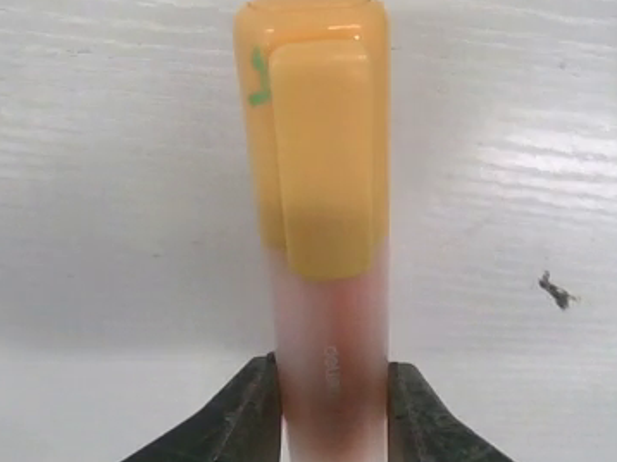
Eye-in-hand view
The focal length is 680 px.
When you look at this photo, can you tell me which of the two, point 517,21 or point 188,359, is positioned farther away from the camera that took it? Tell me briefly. Between point 517,21 and point 188,359, the greater distance from the camera belongs to point 188,359.
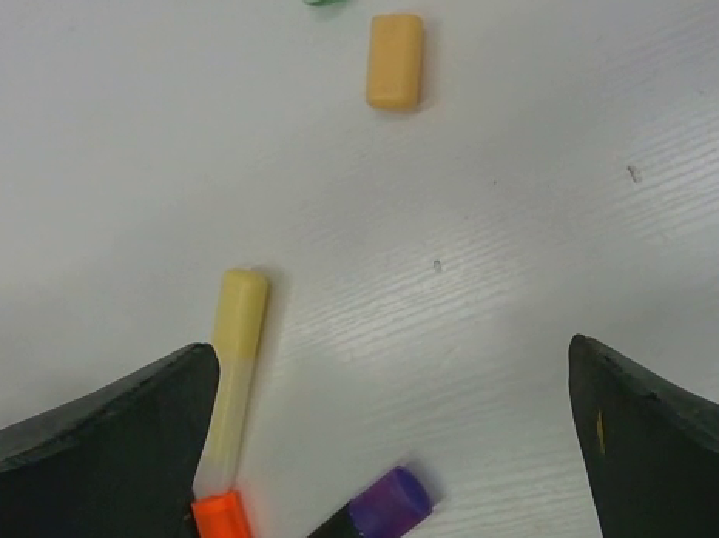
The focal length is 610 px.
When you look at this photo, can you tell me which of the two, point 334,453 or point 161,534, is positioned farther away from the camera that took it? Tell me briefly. Between point 334,453 and point 161,534, the greater distance from the camera belongs to point 334,453.
